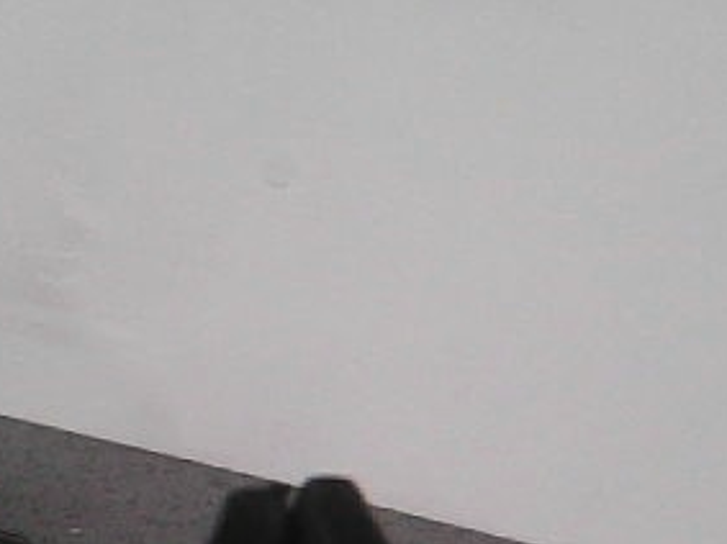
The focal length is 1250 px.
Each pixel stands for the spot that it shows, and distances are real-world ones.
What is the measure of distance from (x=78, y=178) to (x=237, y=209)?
73mm

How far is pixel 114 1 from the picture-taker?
532 millimetres

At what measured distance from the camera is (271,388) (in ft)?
1.903

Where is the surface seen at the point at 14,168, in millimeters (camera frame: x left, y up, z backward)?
(158, 47, -559)

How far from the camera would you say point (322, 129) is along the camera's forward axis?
541mm

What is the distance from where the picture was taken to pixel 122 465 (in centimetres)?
55.9

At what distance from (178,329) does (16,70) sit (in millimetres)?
137

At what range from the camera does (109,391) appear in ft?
1.931

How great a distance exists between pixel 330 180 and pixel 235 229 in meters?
0.049

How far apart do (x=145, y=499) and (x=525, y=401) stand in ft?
0.571

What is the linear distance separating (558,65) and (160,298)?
0.205 meters

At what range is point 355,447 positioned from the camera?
0.585 metres

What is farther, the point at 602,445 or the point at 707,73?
the point at 602,445

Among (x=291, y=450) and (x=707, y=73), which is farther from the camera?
(x=291, y=450)

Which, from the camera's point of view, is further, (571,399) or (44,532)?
(571,399)

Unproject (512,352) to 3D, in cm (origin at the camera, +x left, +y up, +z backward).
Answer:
(-6.6, -3.6, -56.5)

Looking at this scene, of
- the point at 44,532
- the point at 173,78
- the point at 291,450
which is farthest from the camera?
the point at 291,450

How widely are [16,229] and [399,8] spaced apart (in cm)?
20.1

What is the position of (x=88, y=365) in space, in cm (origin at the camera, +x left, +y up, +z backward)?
(12.9, -4.4, -58.5)

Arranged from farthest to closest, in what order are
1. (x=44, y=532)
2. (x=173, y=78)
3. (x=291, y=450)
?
(x=291, y=450)
(x=173, y=78)
(x=44, y=532)

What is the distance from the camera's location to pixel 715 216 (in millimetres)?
539

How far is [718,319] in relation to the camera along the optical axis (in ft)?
1.814

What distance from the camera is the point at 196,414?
58.8cm
